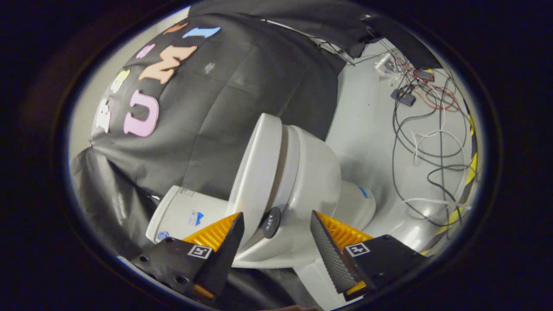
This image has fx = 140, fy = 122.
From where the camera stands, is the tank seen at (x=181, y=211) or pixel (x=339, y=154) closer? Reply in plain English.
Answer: Of pixel (x=339, y=154) and the tank seen at (x=181, y=211), the one nearer the lens is the tank seen at (x=181, y=211).
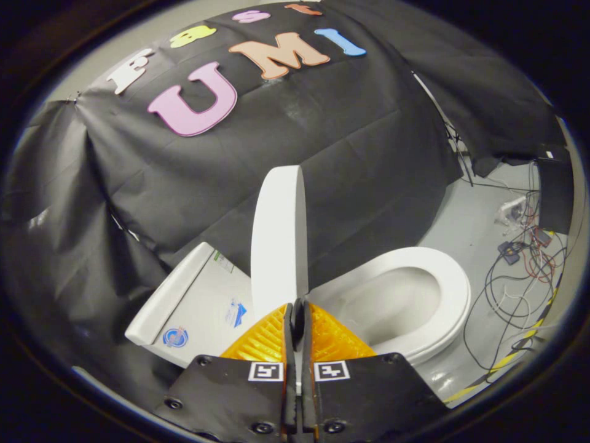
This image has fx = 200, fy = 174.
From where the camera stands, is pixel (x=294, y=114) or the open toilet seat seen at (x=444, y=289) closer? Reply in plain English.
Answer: Of the open toilet seat seen at (x=444, y=289) and pixel (x=294, y=114), the one nearer the lens is the open toilet seat seen at (x=444, y=289).
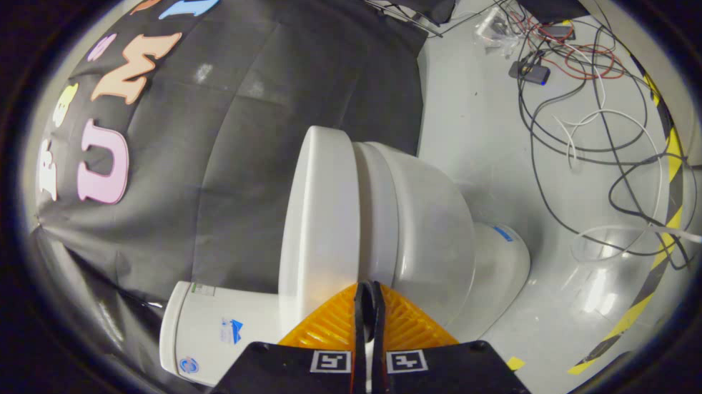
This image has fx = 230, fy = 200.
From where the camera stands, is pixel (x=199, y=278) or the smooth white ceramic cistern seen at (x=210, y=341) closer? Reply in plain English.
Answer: Of the smooth white ceramic cistern seen at (x=210, y=341) and pixel (x=199, y=278), the one nearer the lens is the smooth white ceramic cistern seen at (x=210, y=341).
